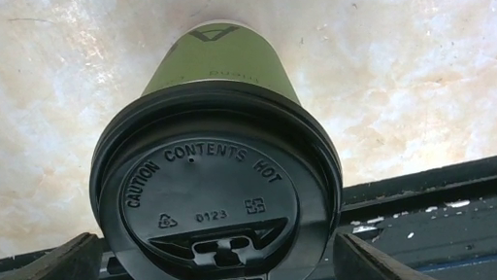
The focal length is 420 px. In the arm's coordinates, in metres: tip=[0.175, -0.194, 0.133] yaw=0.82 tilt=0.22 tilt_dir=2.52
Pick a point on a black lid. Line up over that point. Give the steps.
Black lid: pixel (215, 165)
Going straight down, the gripper lands at: (215, 244)
Gap right in the image ~ -0.001 m
Gap up in the image ~ 0.035 m
Image right, in the arm's axes = (cos(yaw), sin(yaw)) = (cos(0.82), sin(0.82)) = (0.682, 0.731)
Image up, in the arm's axes = (-sin(yaw), cos(yaw)) = (-0.731, 0.682)
Move = gap right * image right + gap up * image up = -0.001 * (0.682, 0.731) + 0.035 * (-0.731, 0.682) = (-0.026, 0.023) m
Goal = tip + move = (0.175, -0.194) + (-0.026, 0.023) = (0.149, -0.171) m
Length of the move = sqrt((-0.026)**2 + 0.023**2) = 0.035 m
Lined up before the move (within 0.02 m)? 0.035 >= 0.02, so no
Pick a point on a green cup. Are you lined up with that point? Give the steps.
Green cup: pixel (221, 51)
Going straight down, the gripper lands at: (215, 244)
Gap right in the image ~ 0.000 m
Gap up in the image ~ 0.049 m
Image right, in the arm's axes = (cos(yaw), sin(yaw)) = (cos(0.82), sin(0.82)) = (0.682, 0.731)
Image up, in the arm's axes = (-sin(yaw), cos(yaw)) = (-0.731, 0.682)
Move = gap right * image right + gap up * image up = 0.000 * (0.682, 0.731) + 0.049 * (-0.731, 0.682) = (-0.036, 0.033) m
Goal = tip + move = (0.175, -0.194) + (-0.036, 0.033) = (0.139, -0.161) m
Length of the move = sqrt((-0.036)**2 + 0.033**2) = 0.049 m
Lined up (within 0.02 m)? 0.049 >= 0.02, so no
